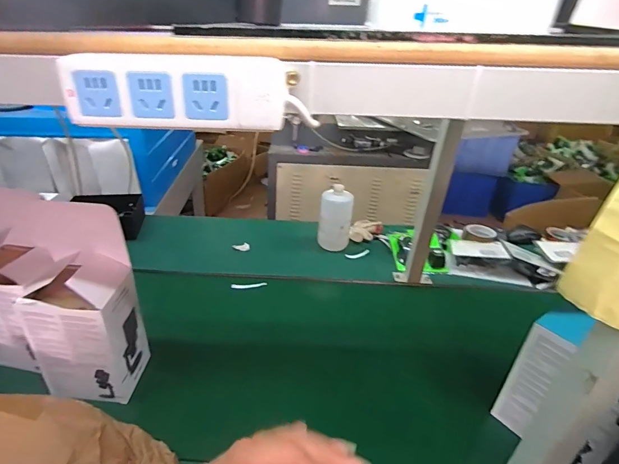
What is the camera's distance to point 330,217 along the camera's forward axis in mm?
1143

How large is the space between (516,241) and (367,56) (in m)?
1.206

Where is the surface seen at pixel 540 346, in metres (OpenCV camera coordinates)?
(0.350, 0.175, 0.606)

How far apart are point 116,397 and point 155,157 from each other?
4.092 ft

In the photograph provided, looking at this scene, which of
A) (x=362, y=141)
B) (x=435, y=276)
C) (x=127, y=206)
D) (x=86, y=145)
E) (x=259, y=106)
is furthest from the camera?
(x=362, y=141)

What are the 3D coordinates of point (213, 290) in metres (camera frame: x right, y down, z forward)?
(-0.256, 0.153, 0.953)

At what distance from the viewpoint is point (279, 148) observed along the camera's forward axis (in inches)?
87.13

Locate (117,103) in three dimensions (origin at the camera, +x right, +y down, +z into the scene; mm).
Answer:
(-152, -102, 277)

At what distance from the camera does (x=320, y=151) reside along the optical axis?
220.7 centimetres

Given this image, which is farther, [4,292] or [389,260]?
[389,260]

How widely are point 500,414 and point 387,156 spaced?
65.94 inches

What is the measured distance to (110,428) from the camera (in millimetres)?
542

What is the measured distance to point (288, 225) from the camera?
48.89 inches

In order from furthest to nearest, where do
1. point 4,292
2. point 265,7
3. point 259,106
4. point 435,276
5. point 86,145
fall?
point 86,145 → point 435,276 → point 4,292 → point 265,7 → point 259,106

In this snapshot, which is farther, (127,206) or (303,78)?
(127,206)

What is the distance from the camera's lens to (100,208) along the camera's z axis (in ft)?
1.931

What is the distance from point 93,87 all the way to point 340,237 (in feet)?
3.063

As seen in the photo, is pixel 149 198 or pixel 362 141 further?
pixel 362 141

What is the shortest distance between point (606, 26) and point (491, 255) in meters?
0.901

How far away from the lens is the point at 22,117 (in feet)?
4.608

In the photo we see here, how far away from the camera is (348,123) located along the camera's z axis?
2138 millimetres

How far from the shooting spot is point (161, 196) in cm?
170.6

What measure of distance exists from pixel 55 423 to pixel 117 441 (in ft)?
0.316
